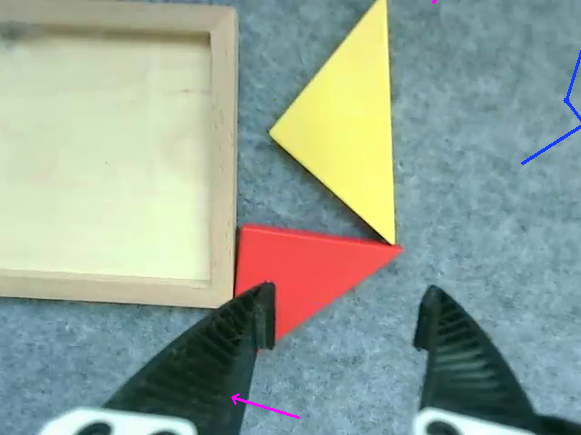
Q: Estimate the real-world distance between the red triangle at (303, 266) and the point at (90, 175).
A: About 10 cm.
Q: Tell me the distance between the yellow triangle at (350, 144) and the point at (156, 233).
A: About 9 cm.
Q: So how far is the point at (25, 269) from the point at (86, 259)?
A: I'd say 3 cm.
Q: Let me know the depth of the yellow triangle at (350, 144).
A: Around 17 cm.
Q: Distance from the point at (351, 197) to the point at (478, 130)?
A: Around 6 cm.
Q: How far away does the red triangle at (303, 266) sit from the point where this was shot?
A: Roughly 18 cm from the viewpoint.
